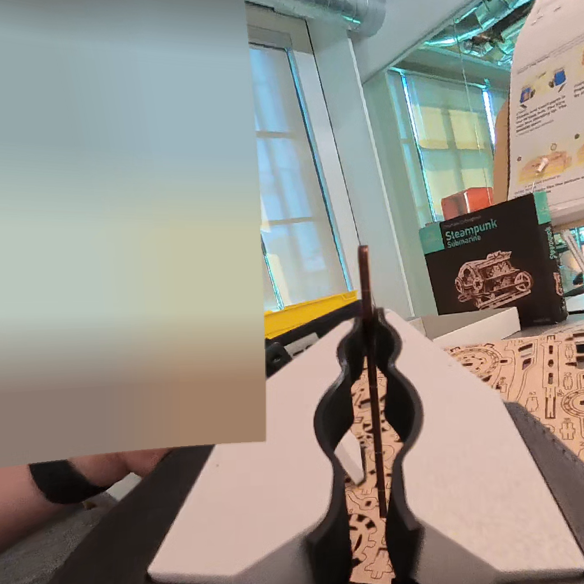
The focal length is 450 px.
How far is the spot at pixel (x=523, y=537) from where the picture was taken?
The depth is 58 millimetres.
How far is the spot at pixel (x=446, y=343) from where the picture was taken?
The depth is 494 millimetres.
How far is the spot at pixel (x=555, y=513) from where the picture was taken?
The depth is 61 millimetres.
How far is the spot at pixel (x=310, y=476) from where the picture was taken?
The depth is 76 millimetres.
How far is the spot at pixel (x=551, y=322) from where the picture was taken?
The depth is 545 millimetres.
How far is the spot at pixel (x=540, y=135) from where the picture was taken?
The depth is 640 millimetres.
